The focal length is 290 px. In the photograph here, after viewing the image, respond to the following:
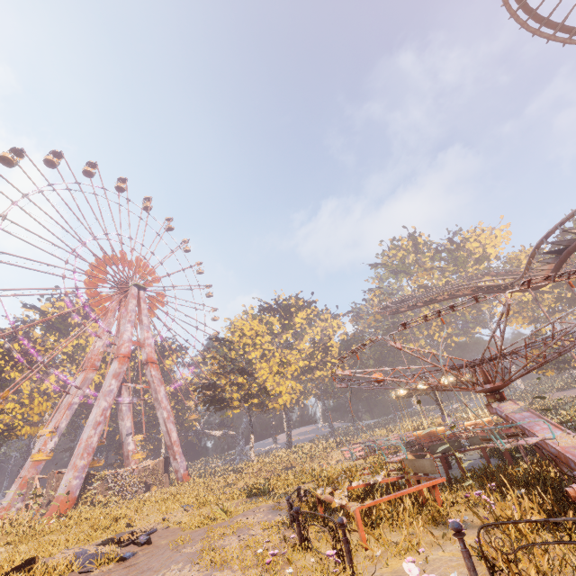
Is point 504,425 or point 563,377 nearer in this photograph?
point 504,425

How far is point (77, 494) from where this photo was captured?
2552 centimetres

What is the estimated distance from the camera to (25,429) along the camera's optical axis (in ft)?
111

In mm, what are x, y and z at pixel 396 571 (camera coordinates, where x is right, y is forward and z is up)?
(1671, 4438, -4375)

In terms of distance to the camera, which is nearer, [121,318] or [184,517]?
[184,517]

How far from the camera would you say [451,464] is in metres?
14.6

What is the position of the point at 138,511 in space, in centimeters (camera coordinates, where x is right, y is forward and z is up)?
(-900, 1730, -1343)

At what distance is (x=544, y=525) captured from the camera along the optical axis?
4930mm

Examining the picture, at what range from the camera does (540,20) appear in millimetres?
17344

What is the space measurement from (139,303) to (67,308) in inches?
1277

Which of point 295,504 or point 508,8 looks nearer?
point 295,504

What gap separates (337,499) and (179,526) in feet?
31.9

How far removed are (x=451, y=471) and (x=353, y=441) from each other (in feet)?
110

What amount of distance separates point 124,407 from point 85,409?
33.3 meters

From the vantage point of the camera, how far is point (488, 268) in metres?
56.2

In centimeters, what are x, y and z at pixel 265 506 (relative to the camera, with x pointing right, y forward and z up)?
(-101, 1265, -959)

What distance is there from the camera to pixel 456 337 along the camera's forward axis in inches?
2530

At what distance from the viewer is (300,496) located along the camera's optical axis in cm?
974

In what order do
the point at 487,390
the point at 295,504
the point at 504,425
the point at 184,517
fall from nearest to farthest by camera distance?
the point at 504,425
the point at 487,390
the point at 295,504
the point at 184,517

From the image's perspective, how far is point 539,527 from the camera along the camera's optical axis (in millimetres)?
4789

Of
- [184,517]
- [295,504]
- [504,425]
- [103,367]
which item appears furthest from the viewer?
[103,367]

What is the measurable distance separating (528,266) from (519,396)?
38700 millimetres

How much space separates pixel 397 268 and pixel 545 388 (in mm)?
34119
